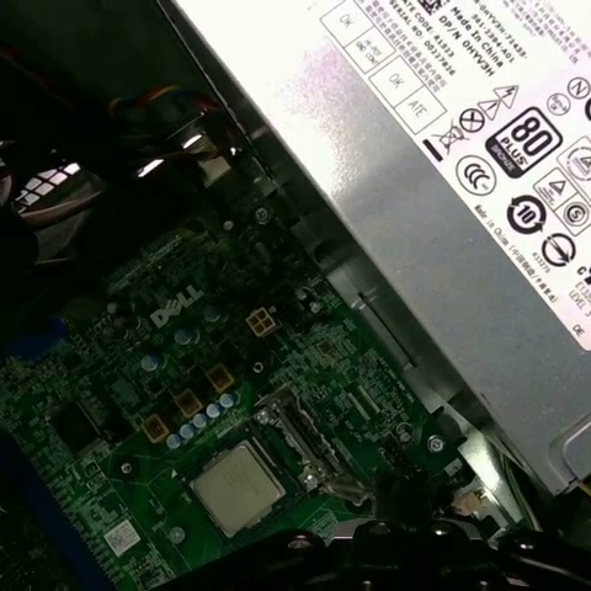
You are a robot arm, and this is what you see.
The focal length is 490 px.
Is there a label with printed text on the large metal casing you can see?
Yes, the metal casing has a label with printed text and symbols.
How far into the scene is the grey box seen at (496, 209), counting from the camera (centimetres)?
8.5 centimetres
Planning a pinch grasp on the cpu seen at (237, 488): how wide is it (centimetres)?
3.3 centimetres
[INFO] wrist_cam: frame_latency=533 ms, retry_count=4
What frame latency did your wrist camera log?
The logged frame latency was 533 ms.
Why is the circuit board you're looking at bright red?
The circuit board isn't red; it's green.
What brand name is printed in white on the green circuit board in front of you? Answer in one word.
Dell
